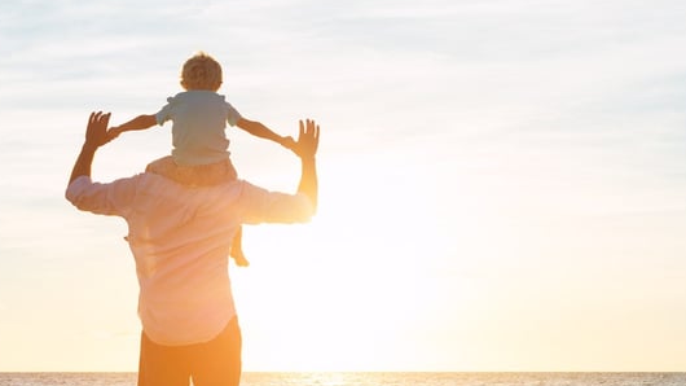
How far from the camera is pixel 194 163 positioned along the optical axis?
14.0ft

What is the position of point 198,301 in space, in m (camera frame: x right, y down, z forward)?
(-0.53, 0.39, 4.27)

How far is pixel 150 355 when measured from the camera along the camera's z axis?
171 inches

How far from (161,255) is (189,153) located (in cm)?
39

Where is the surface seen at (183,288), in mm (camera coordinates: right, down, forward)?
(-583, 347, 4263)

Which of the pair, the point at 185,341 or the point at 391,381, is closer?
the point at 185,341

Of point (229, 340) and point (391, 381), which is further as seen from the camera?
point (391, 381)

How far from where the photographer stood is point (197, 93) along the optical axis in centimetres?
425

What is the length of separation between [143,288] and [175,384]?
14.9 inches

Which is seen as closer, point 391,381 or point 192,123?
point 192,123

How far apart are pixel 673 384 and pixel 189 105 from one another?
64.4m

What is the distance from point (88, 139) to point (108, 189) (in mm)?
231

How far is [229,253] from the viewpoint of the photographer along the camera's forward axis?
4388 millimetres

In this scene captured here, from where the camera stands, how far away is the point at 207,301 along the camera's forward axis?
428 cm

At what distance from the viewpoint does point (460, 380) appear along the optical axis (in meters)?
69.4

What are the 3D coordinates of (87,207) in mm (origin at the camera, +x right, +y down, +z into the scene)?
(-935, 55, 4287)

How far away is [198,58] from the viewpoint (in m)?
4.36

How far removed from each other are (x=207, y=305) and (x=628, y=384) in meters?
59.8

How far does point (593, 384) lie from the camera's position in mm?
63275

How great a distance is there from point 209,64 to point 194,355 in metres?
1.08

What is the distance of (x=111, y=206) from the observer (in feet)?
14.0
